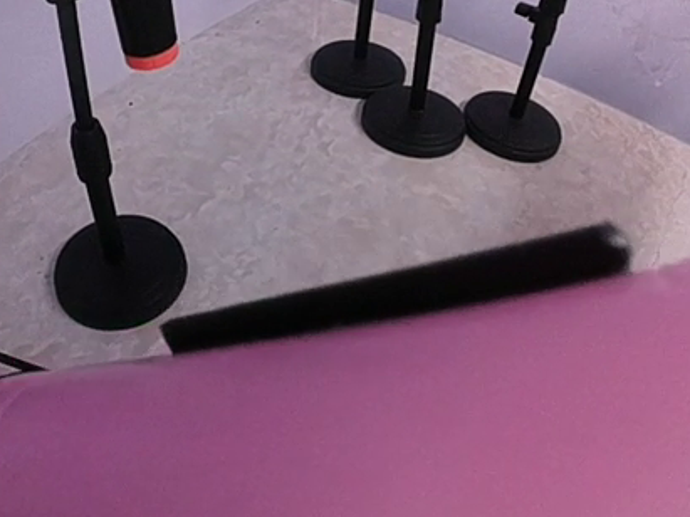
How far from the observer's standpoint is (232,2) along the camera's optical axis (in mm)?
747

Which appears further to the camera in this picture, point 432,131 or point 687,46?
point 687,46

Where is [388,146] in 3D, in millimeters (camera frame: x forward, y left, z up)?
(593, -44, 113)

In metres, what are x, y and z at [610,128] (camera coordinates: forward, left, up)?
(0.673, -0.329, 0.160)

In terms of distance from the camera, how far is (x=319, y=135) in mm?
598

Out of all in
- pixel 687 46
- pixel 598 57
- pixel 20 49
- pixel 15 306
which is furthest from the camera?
pixel 598 57

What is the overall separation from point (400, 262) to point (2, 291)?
334 millimetres

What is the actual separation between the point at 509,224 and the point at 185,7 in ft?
1.51

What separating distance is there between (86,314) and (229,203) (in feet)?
0.54

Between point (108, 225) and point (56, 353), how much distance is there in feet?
0.34

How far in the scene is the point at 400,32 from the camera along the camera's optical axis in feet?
2.52

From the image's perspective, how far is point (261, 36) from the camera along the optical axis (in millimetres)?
726

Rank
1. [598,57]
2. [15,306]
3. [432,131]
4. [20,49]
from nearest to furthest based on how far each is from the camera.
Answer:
[15,306], [20,49], [432,131], [598,57]

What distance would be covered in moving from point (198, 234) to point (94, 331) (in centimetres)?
12.4

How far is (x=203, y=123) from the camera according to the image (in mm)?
595

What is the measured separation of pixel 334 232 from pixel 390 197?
0.07 m

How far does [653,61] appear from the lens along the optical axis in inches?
27.92

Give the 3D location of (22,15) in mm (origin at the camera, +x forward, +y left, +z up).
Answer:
(464, 298, 226)

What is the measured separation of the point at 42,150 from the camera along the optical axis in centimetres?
54.5

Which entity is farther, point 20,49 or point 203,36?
point 203,36

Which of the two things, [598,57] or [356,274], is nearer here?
[356,274]

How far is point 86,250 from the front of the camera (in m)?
0.45

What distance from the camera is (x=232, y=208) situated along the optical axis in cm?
51.6
